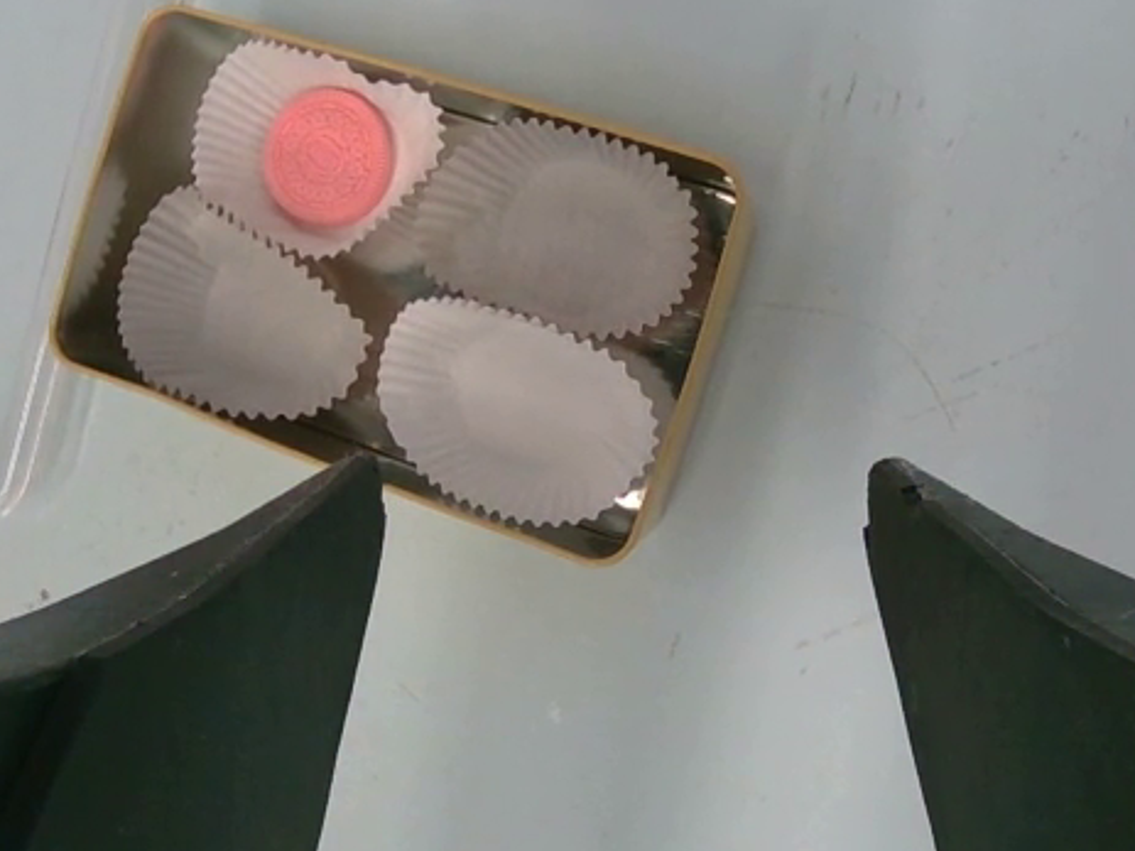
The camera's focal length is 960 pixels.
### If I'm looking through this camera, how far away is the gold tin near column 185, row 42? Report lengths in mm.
293

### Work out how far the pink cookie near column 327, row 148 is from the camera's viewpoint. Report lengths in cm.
30.1

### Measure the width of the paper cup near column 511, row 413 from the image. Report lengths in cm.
5.7

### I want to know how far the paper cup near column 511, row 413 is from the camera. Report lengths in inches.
11.3

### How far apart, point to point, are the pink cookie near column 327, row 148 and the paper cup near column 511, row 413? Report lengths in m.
0.103

